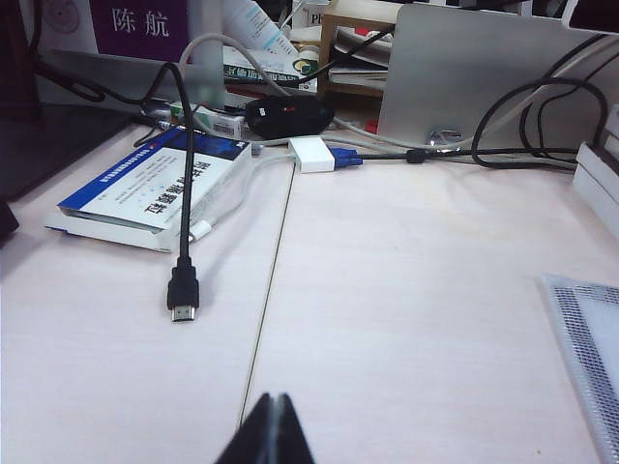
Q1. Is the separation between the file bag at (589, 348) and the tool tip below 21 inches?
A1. yes

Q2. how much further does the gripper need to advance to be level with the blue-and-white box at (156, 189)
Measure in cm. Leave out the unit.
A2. 28.1

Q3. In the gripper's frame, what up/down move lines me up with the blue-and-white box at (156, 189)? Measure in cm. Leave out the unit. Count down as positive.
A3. 7.1

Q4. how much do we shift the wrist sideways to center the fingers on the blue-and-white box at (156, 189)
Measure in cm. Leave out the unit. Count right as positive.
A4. -13.2

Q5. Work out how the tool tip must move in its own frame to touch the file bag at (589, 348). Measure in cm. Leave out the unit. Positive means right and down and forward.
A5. 19.3, 13.5, 16.2

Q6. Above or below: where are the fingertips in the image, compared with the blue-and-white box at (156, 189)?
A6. below

